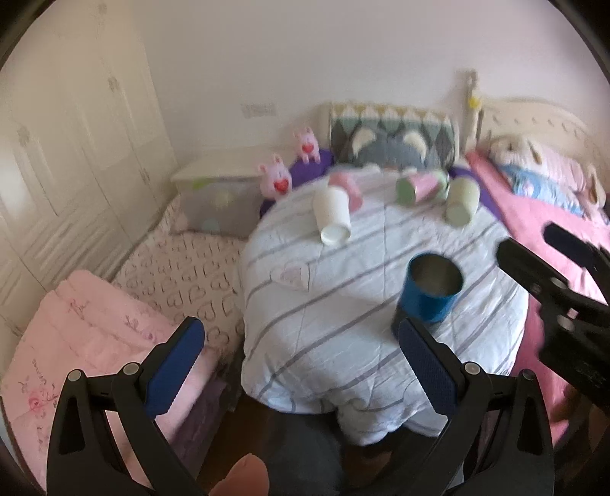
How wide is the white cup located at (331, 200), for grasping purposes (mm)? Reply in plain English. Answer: The real-world width of the white cup located at (331, 200) is close to 60 millimeters.
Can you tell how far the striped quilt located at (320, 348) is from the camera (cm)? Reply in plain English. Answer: The striped quilt located at (320, 348) is at a depth of 27.9 centimeters.
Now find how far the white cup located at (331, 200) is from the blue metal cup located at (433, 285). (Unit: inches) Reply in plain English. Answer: Going straight from the blue metal cup located at (433, 285) to the white cup located at (331, 200) covers 9.2 inches.
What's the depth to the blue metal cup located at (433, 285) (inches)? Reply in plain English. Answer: From the lens, the blue metal cup located at (433, 285) is about 9.3 inches away.
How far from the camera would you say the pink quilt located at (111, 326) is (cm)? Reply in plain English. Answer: The pink quilt located at (111, 326) sits 55.0 centimeters from the camera.
